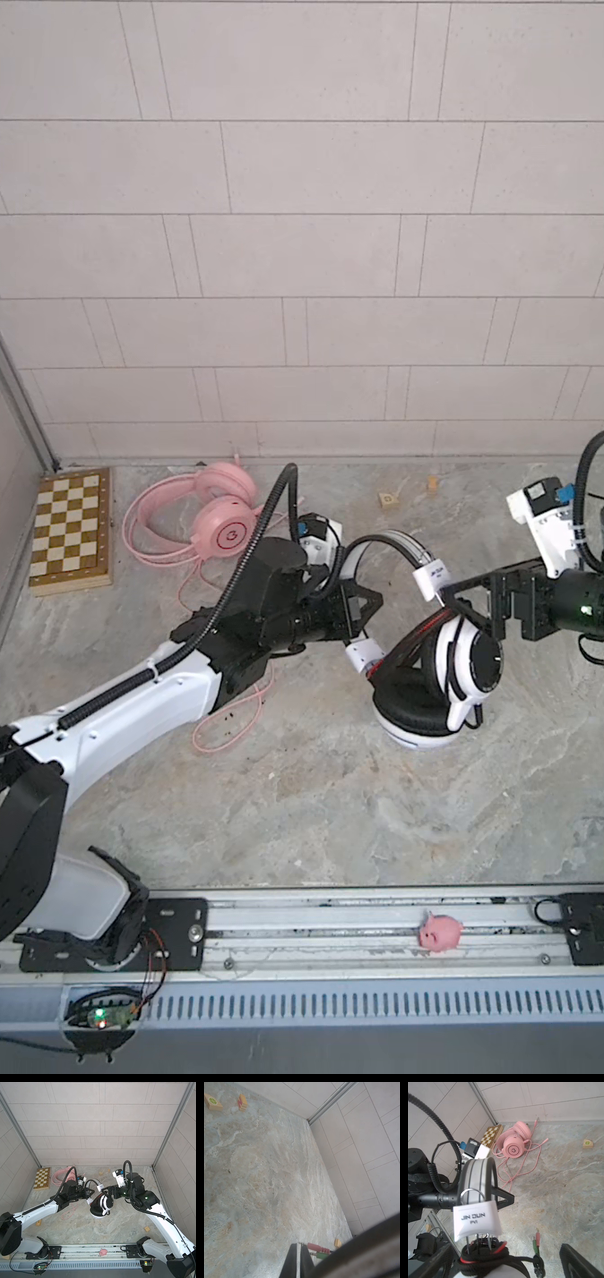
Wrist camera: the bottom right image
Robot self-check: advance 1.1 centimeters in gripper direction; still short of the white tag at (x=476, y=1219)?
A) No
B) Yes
B
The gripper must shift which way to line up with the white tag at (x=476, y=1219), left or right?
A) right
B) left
B
